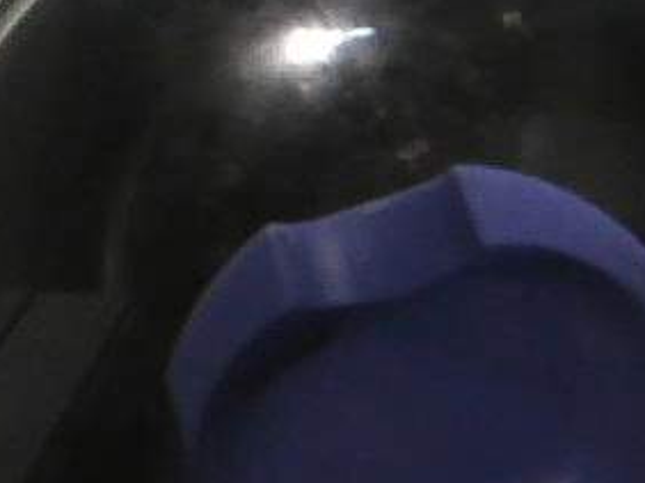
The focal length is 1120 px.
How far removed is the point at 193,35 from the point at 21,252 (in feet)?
0.130

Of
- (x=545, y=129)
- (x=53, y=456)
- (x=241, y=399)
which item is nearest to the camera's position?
(x=53, y=456)

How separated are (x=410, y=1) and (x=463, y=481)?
6.6cm

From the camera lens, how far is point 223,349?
116 mm

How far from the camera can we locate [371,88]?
15.8 cm

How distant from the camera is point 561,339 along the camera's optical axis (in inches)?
4.44

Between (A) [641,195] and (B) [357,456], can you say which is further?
(A) [641,195]

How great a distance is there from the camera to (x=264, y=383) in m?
0.115

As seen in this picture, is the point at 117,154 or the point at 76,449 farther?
the point at 117,154

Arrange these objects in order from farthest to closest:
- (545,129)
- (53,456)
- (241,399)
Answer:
1. (545,129)
2. (241,399)
3. (53,456)

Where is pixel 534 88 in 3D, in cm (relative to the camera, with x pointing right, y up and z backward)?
(2.9, 2.1, -15.3)

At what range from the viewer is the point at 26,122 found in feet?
0.551

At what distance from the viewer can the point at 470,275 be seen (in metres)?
0.112

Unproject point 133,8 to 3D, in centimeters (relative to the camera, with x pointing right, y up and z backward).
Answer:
(-2.7, 3.3, -16.3)

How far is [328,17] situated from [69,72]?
0.040 m

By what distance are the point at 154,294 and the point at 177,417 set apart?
5.2 cm

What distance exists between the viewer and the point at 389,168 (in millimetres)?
162

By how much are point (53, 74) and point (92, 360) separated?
0.247 ft

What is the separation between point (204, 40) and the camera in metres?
0.160

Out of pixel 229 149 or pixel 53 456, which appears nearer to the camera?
pixel 53 456

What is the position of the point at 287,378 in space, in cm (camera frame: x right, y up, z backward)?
(-0.3, -1.3, -11.5)

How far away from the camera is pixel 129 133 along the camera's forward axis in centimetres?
16.7
